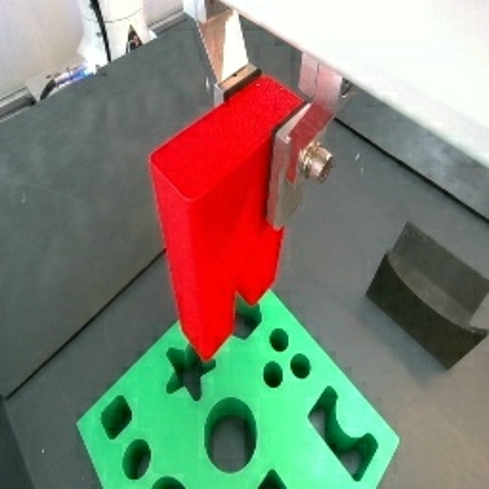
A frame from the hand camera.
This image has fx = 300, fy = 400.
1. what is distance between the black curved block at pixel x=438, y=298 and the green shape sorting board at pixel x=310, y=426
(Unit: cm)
24.7 cm
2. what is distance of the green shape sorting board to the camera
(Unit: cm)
29.8 cm
